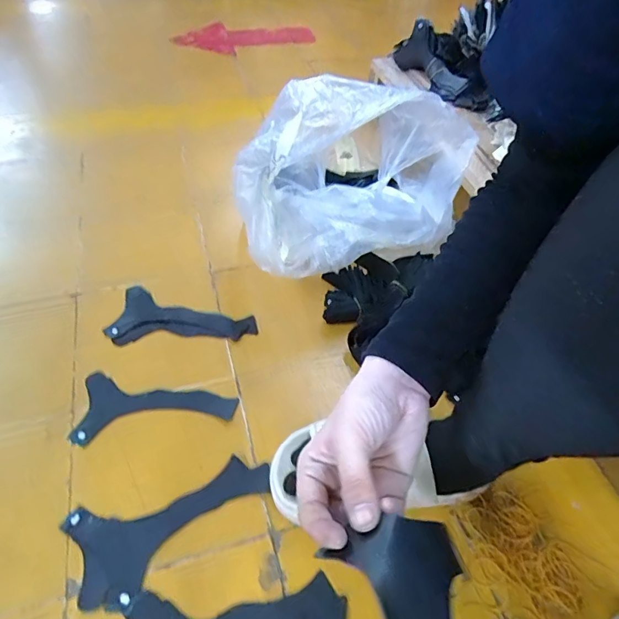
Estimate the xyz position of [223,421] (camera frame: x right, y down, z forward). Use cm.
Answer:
(-10.6, 13.8, 54.6)

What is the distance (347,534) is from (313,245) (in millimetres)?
424

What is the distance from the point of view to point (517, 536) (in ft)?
1.56

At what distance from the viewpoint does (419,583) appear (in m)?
0.22

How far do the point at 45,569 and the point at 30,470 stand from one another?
0.355 feet

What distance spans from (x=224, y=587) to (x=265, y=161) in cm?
49.9

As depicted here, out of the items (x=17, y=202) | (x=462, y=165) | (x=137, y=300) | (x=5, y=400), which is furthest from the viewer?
(x=17, y=202)

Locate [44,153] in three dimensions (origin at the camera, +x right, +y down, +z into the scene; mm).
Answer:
(-534, -316, 893)

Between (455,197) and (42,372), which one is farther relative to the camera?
(455,197)

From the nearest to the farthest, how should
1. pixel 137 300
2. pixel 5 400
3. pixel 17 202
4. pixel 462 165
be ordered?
pixel 5 400
pixel 137 300
pixel 462 165
pixel 17 202

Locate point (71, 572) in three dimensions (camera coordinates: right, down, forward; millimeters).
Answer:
(-233, 257, 432)

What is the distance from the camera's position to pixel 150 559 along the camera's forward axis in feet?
1.45

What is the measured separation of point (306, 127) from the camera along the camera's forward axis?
1.991ft

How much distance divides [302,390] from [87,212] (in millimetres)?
711

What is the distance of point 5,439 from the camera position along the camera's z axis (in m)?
0.51

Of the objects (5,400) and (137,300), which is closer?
(5,400)

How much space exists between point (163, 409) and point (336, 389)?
8.62 inches

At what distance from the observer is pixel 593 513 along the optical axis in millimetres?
509

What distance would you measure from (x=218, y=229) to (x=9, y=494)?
0.48m

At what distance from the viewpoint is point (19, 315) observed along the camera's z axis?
620 millimetres

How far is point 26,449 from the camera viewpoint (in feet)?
1.66

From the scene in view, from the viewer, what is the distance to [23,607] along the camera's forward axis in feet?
1.35

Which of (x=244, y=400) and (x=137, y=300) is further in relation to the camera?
(x=137, y=300)
